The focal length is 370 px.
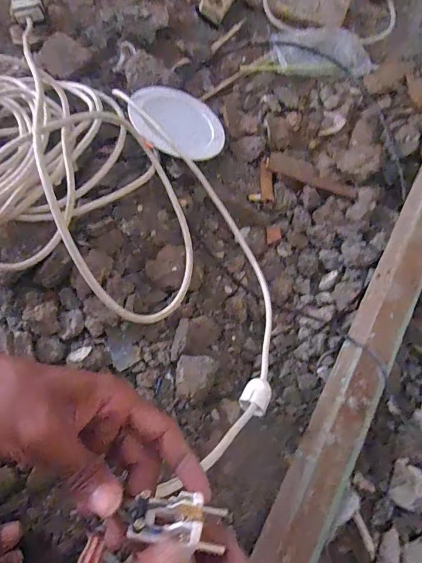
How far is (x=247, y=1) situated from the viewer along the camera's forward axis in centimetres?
84.5

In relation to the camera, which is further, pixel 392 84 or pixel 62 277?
pixel 392 84

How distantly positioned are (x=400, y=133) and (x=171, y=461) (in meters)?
0.789

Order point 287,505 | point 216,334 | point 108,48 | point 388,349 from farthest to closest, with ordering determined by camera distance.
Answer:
point 108,48
point 216,334
point 388,349
point 287,505

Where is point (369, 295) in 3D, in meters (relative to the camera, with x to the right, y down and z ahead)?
(0.241, 0.021, 0.560)

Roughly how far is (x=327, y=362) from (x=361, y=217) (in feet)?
0.890

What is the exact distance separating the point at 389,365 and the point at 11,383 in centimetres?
47.9

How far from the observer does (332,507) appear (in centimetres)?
45.9

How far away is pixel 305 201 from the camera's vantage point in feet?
2.240

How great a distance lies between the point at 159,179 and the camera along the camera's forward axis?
0.642 metres

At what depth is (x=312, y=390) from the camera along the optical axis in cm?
55.1

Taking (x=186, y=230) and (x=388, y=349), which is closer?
(x=388, y=349)

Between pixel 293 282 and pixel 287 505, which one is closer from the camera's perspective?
pixel 287 505

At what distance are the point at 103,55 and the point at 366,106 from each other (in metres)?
0.572

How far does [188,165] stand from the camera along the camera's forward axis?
656 millimetres

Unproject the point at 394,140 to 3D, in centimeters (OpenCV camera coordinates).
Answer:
(37.6, -28.8, 75.3)

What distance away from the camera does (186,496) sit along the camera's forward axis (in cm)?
21.9

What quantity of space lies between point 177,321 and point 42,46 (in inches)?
25.03

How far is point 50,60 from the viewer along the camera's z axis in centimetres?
76.1

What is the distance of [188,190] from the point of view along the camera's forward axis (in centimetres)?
65.6

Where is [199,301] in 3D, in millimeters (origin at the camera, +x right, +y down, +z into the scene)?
(-18, 32, 589)

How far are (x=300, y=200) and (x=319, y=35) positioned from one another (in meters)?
0.447

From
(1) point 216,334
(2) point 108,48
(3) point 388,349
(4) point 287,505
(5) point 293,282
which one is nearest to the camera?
(4) point 287,505
